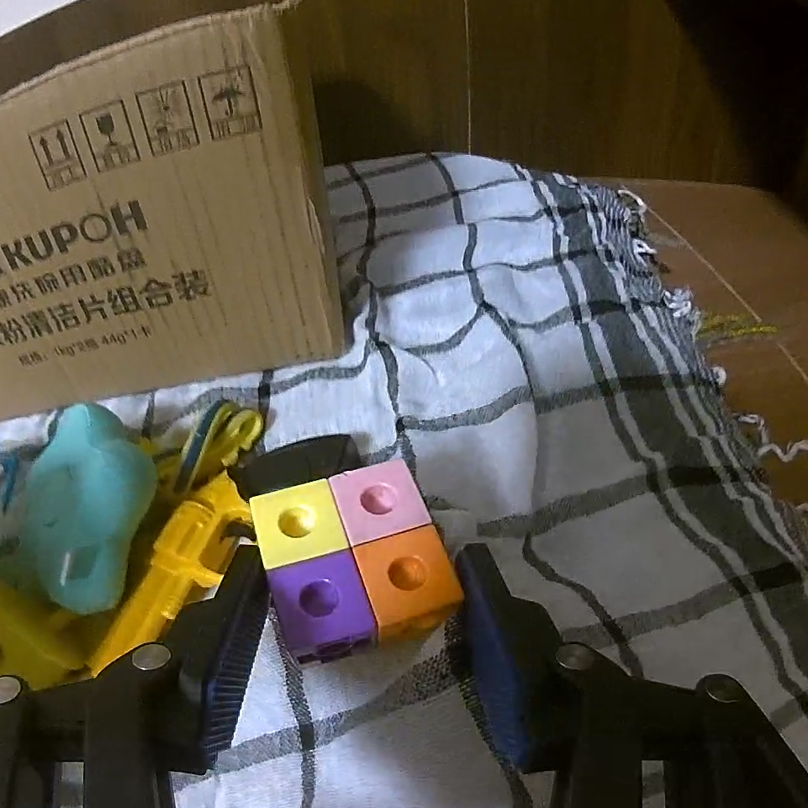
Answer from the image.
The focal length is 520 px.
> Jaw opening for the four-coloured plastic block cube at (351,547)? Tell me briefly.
1.5 inches, roughly.
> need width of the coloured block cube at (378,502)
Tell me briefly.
0.8 inches, roughly.
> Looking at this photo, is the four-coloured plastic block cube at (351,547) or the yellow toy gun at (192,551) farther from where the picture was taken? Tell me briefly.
I think the yellow toy gun.
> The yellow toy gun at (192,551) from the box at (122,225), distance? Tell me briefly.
Best guess: 4.7 inches.
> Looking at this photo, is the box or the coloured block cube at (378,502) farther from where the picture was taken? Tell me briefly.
The box is further away.
